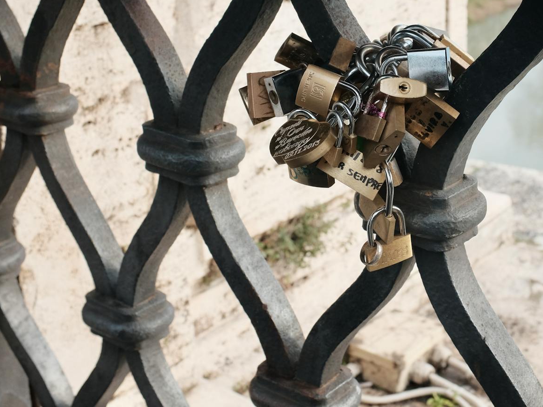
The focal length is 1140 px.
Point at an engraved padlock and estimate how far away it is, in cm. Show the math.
Pixel: (357, 174)
Edges: (321, 160), (382, 185)
Span in pixels = √((382 − 321)² + (185 − 160)²) = 66 px
Real span ≈ 5.4 cm
Distance from the camera = focal length × real span ÷ span in pixels = 1140 × 5.4 ÷ 66 = 93.3 cm
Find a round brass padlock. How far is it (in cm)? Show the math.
Pixel: (301, 141)
Edges: (269, 151), (335, 134)
Span in pixels = √((335 − 269)² + (151 − 134)²) = 68 px
Real span ≈ 5.5 cm
Distance from the camera = focal length × real span ÷ span in pixels = 1140 × 5.5 ÷ 68 = 92.2 cm
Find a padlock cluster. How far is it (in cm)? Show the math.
Pixel: (360, 118)
Edges: (366, 267), (367, 43)
Span in pixels = √((367 − 366)² + (267 − 43)²) = 224 px
Real span ≈ 18.2 cm
Distance from the camera = focal length × real span ÷ span in pixels = 1140 × 18.2 ÷ 224 = 92.6 cm
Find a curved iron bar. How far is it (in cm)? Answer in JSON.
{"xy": [216, 196], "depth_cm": 111.9}
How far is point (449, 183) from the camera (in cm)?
94.0
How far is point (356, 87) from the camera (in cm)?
92.4
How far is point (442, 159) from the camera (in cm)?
92.3
